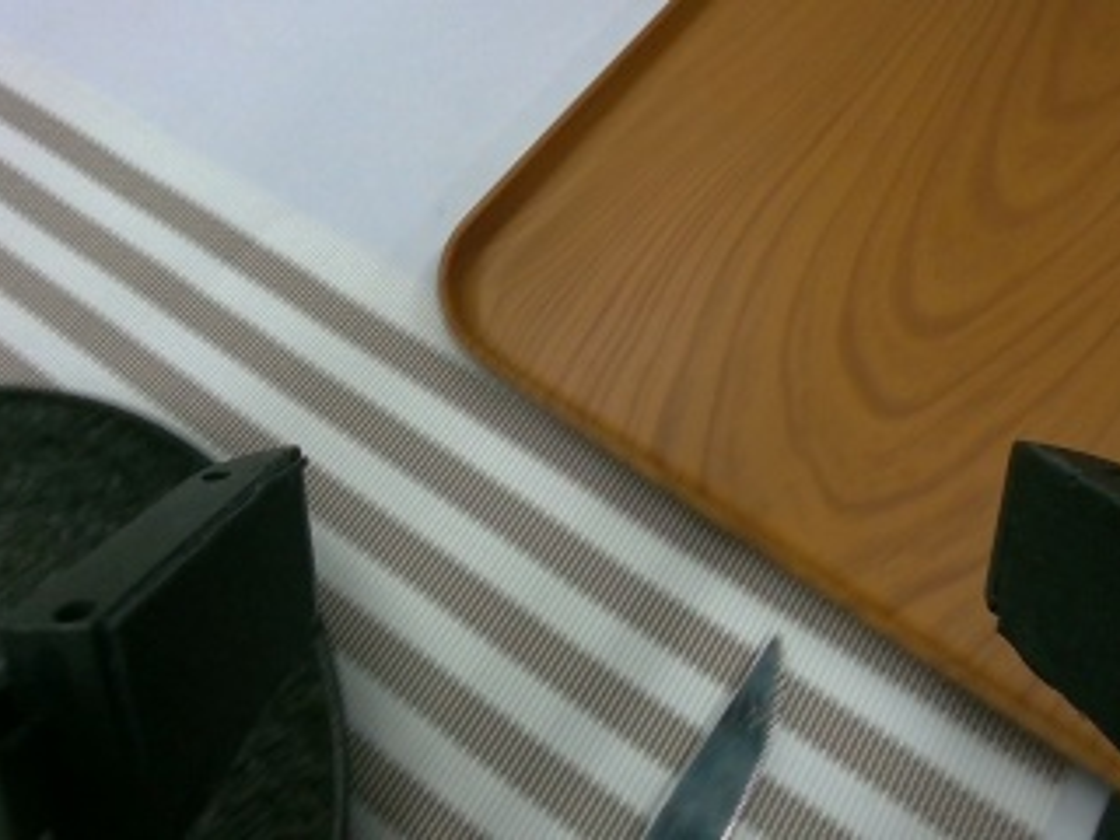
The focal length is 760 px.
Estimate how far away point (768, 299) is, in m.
0.21
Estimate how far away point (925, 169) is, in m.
0.23
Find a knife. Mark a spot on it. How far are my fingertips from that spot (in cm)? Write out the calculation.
Where the fingertips would meet: pixel (656, 470), depth ≈ 11.4 cm
Knife: pixel (712, 785), depth ≈ 16.9 cm
Ahead = object depth - fingertip depth = 16.9 - 11.4 = 5.5 cm
Right of the fingertips ≈ 1.7 cm
Down from the fingertips ≈ 7.4 cm
Distance = √(ahead² + right² + down²) = √(5.5² + 1.7² + 7.4²) = 9.4 cm
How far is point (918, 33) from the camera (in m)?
0.25
